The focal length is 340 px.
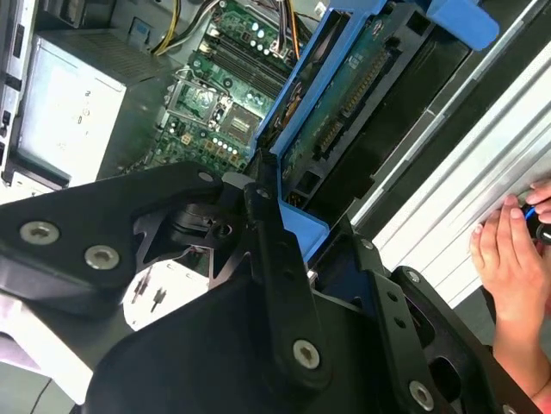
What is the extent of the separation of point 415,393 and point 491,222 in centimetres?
49.6

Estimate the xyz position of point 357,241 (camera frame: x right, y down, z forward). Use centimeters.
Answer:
(3.1, 1.4, 12.9)

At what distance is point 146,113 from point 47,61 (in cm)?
11.0

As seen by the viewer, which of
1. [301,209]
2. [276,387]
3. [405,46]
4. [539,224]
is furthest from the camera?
[539,224]

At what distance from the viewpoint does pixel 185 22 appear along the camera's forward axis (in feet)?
1.314

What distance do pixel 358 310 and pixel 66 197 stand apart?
0.261 feet

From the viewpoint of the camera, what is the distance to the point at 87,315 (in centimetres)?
6.7

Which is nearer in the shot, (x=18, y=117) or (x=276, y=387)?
(x=276, y=387)

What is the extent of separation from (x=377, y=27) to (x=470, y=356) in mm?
109

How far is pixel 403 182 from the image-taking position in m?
0.292

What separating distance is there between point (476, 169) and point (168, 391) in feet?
1.654

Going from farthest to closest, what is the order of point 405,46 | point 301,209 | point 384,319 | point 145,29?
point 145,29 → point 301,209 → point 405,46 → point 384,319

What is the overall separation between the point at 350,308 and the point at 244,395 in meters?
0.043

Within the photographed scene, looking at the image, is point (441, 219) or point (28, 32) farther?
point (441, 219)

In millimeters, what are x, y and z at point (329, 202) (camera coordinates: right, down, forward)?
(22, -1, 136)

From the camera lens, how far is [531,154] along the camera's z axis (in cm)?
44.3

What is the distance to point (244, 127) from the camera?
444mm

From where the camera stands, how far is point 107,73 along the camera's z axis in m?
0.293

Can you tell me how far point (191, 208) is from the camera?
106 mm

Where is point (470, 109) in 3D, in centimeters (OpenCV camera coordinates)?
(15.1, -7.2, 25.9)

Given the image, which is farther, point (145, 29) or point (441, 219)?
point (441, 219)

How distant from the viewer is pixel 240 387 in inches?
2.43

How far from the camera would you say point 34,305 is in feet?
0.213
